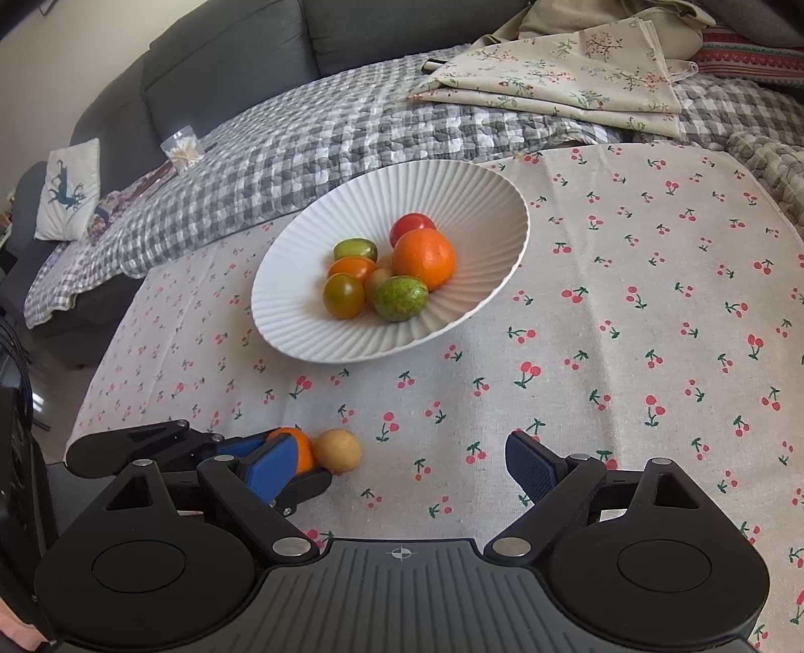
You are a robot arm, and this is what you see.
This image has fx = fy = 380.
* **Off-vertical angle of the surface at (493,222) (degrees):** 64
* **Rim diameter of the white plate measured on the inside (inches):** 8
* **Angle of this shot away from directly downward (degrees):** 43
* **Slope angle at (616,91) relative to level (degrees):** 5
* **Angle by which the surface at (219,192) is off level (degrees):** 29
